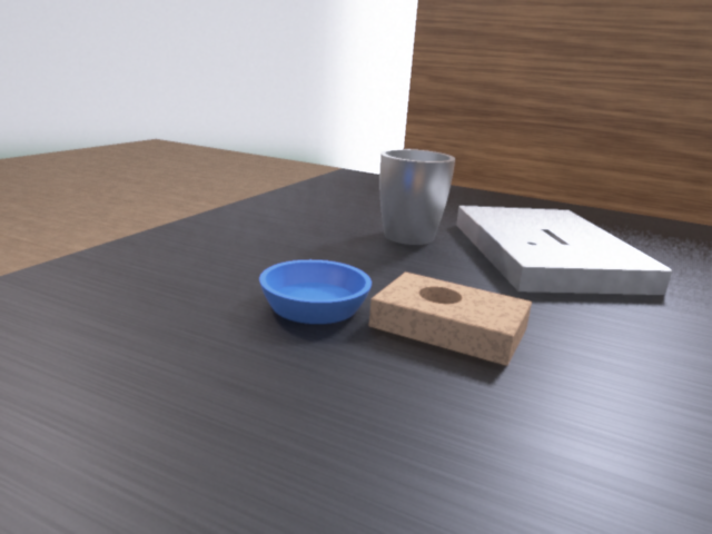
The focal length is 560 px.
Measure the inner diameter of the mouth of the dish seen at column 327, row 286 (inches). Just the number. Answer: 1.8
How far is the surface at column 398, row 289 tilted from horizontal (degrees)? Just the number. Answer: 0
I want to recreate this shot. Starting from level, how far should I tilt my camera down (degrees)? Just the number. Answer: 21
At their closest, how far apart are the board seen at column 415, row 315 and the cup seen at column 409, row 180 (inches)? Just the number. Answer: 3.2
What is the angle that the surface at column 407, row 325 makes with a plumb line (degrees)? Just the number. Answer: 0
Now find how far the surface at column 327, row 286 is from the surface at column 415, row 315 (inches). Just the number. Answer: 2.3
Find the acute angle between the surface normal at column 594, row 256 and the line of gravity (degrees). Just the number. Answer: 0
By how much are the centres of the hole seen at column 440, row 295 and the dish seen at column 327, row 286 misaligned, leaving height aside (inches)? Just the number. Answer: 2.2
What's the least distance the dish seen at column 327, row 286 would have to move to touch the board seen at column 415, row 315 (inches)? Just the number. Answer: 0.2
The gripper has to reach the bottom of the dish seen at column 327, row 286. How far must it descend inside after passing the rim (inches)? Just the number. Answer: 0.4
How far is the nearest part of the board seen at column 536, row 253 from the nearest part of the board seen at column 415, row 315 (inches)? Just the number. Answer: 1.7
